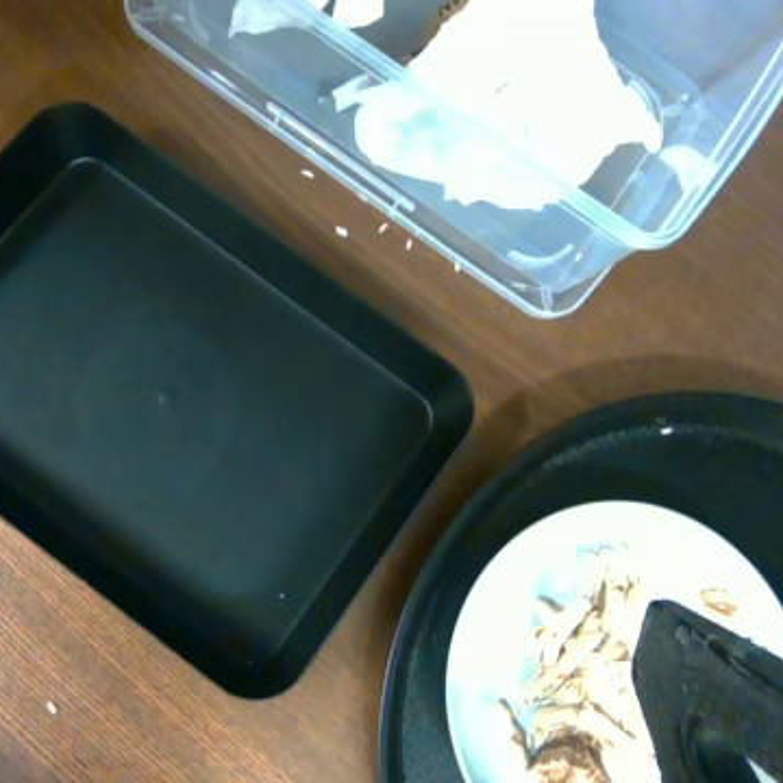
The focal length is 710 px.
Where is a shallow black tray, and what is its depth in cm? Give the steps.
Location: (199, 423)
Endpoints: (37, 541), (266, 235)
Size in pixels = √((266 - 37)² + (541 - 235)²) = 382 px
True size ≈ 19.8 cm
Distance = focal length × true size / size in pixels = 710 × 19.8 / 382 = 36.8 cm
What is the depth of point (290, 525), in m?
0.367
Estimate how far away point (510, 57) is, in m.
0.408
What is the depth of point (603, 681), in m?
0.354
